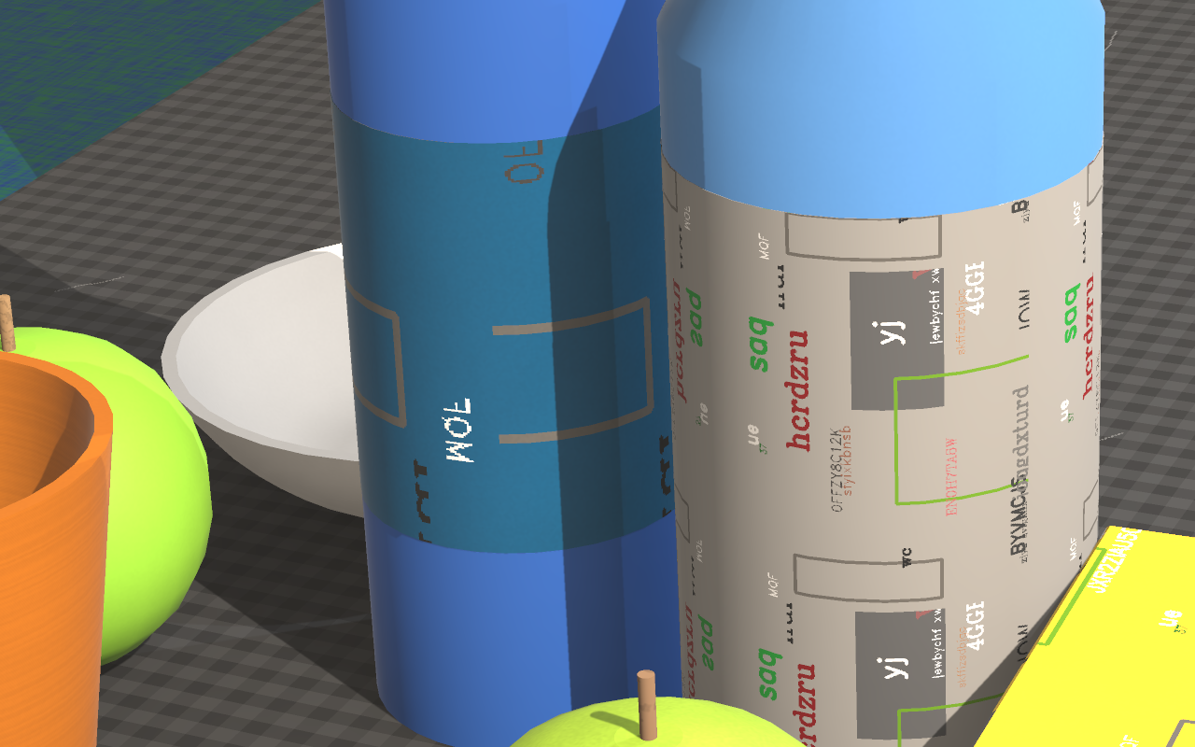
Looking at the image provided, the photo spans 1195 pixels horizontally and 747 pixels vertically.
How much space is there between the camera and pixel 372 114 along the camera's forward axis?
608 millimetres

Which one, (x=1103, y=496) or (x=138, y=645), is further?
(x=1103, y=496)

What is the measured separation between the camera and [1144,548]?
23.53 inches

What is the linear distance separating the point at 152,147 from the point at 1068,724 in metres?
0.439

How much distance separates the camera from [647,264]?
621 millimetres

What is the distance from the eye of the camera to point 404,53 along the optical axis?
59.9 cm

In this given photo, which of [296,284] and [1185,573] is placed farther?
[296,284]

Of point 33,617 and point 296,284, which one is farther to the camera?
point 296,284

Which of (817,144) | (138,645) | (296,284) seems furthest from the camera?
(296,284)

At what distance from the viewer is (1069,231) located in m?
0.567

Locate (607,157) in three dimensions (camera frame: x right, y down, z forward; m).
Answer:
(0.002, -0.036, 0.607)

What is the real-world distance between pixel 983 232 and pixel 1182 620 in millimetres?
71

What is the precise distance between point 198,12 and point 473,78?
279.2 centimetres

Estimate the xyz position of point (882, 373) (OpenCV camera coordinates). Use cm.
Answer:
(4.3, 0.0, 56.2)

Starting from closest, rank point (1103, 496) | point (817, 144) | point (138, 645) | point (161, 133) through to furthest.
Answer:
point (817, 144) < point (138, 645) < point (1103, 496) < point (161, 133)

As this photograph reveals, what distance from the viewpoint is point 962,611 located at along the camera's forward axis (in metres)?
0.581

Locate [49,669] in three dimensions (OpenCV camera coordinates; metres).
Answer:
(-0.087, 0.047, 0.588)

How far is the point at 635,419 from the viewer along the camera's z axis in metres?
0.629

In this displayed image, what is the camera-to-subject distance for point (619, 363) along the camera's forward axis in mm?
623

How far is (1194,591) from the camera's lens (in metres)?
0.584

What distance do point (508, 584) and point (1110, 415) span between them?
0.592 feet

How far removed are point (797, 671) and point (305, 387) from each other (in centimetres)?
21.2

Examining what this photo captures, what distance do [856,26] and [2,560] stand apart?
0.508 ft
